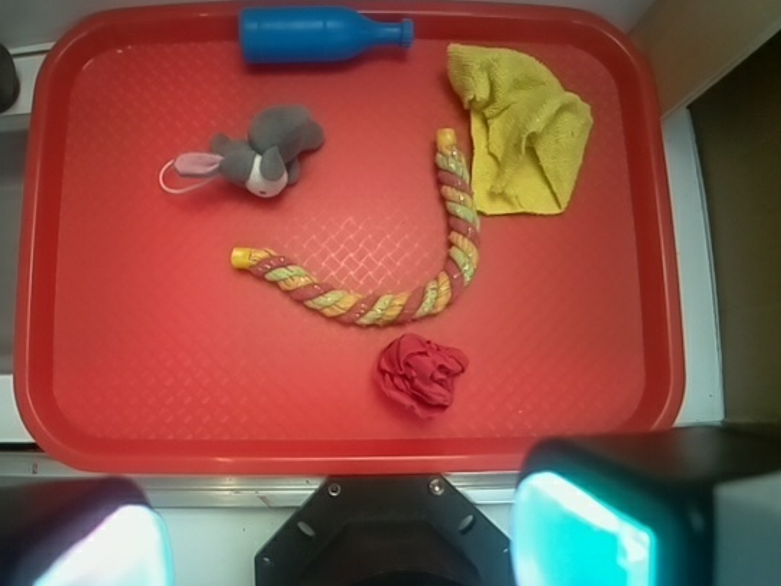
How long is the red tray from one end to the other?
41.0 cm

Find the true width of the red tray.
25.7 cm

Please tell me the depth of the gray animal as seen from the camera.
27.5 cm

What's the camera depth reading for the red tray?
28.7 cm

